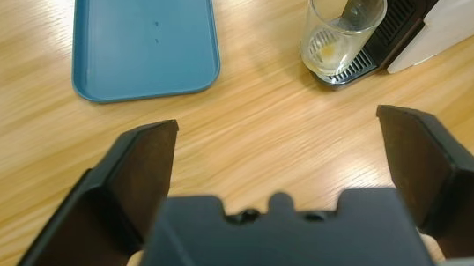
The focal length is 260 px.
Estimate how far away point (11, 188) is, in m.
0.272
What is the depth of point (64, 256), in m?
0.062
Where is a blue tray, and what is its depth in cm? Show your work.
Location: (144, 18)
Opposite edges: (73, 27), (212, 13)
Size in the image = √((212 - 73)² + (27 - 13)²) = 140 px
Real size ≈ 17.0 cm
Distance = focal length × real size / size in the image = 260 × 17.0 / 140 = 31.6 cm
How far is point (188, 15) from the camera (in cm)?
34.1
